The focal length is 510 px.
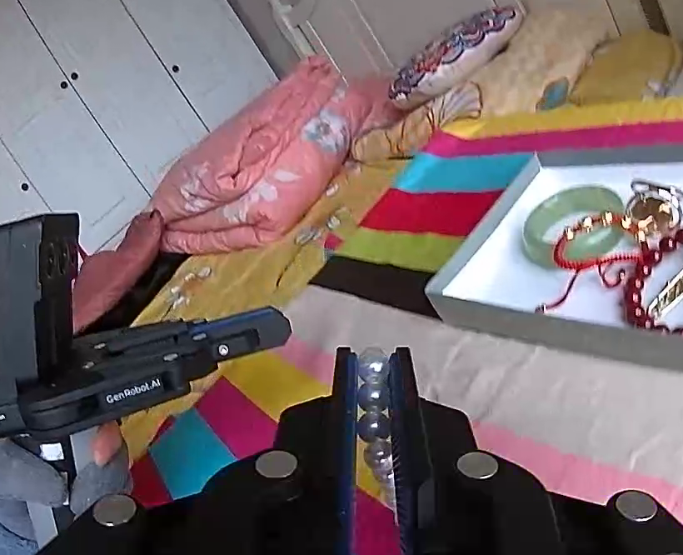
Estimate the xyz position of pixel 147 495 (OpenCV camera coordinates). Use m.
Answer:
(-0.173, 0.196, 0.406)

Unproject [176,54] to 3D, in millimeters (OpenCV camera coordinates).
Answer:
(-776, -1019, 2140)

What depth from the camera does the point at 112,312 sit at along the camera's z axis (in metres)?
1.36

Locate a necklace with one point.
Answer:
[371, 414]

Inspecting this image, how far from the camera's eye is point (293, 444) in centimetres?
9.1

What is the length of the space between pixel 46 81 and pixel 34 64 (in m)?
0.10

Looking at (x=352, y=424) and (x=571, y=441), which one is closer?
(x=352, y=424)

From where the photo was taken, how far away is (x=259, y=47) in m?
2.31

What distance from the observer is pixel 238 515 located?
6.9 cm

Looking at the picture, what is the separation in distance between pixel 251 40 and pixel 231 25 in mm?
127

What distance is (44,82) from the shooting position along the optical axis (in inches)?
73.84

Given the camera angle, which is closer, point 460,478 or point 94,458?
point 460,478

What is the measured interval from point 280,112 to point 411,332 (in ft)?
3.38

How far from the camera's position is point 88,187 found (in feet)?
6.79

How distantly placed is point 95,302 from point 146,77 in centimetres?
124.8

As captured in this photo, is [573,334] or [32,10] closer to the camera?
[573,334]

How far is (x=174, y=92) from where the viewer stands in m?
2.17

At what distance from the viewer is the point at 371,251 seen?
516mm
